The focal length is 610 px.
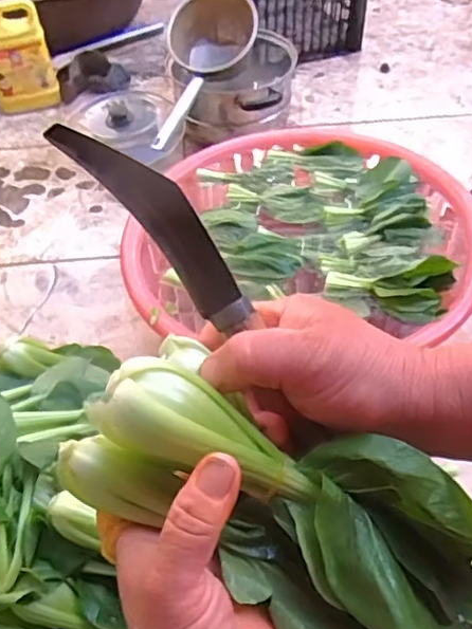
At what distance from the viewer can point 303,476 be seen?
0.907 feet

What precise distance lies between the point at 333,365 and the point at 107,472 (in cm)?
11.3

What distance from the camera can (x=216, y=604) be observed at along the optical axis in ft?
0.763

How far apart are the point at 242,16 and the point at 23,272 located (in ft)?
2.072

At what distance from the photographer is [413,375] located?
0.277 m

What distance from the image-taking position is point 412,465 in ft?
0.865

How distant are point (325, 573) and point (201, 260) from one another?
6.22 inches

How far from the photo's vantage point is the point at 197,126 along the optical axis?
1288 mm

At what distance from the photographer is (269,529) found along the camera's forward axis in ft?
0.923

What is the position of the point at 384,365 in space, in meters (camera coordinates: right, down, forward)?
(0.067, 0.024, 0.276)

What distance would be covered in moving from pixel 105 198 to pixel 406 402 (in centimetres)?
106.5

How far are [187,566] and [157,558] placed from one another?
1.4 centimetres

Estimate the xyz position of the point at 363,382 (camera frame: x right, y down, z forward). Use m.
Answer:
(0.057, 0.031, 0.269)

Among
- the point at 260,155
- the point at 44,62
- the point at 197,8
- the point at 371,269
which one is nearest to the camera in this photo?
the point at 371,269

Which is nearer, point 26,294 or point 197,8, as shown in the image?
point 26,294

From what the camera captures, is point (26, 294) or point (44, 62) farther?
point (44, 62)

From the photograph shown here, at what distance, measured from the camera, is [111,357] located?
72.9 centimetres

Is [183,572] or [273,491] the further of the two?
[273,491]

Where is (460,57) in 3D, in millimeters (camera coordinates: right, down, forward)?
(518, -579, 1512)

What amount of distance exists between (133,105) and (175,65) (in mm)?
147

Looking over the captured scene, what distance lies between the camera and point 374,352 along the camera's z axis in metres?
0.278

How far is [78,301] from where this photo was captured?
106.5cm

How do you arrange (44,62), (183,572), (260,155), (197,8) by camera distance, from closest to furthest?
(183,572) → (260,155) → (197,8) → (44,62)
